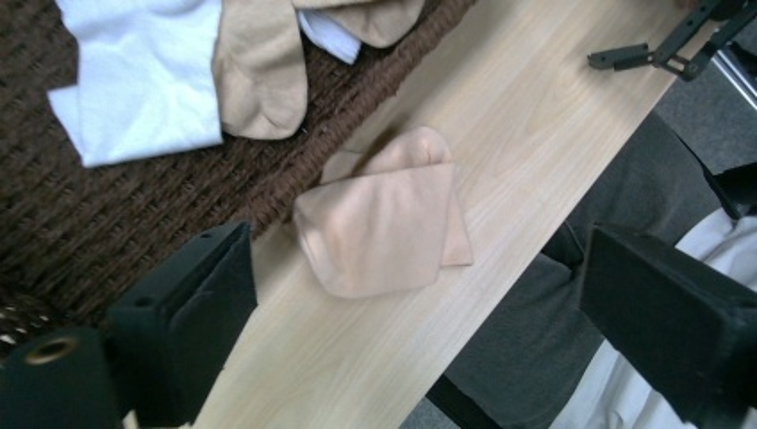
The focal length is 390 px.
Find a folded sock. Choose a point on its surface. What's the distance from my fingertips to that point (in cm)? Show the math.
Where the fingertips would meet: pixel (413, 236), depth ≈ 11.2 cm
Folded sock: pixel (384, 218), depth ≈ 25.9 cm
Ahead = object depth - fingertip depth = 25.9 - 11.2 = 14.7 cm
Right of the fingertips ≈ -0.5 cm
Down from the fingertips ≈ -0.3 cm
Total distance = √(ahead² + right² + down²) = √(14.7² + (-0.5)² + (-0.3)²) = 14.7 cm
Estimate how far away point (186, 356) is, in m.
0.066
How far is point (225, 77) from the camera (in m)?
0.241
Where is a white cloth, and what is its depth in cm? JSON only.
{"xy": [143, 81], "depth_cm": 23.5}
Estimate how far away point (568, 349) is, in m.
0.392
